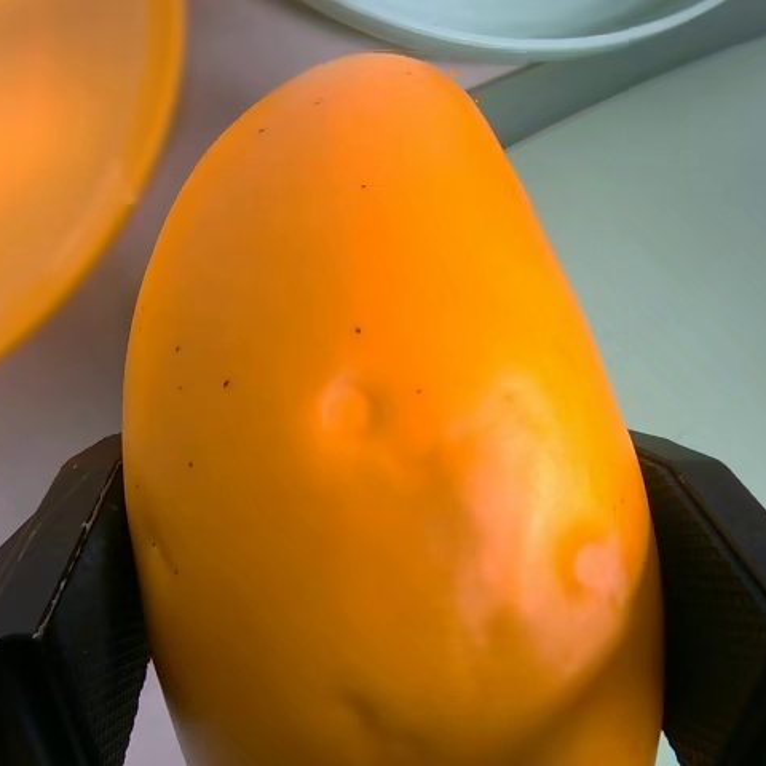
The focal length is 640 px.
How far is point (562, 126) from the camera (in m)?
0.158
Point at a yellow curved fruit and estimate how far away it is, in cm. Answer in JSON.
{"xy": [388, 506], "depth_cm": 5.8}
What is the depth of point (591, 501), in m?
0.062
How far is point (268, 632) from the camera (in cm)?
5.9
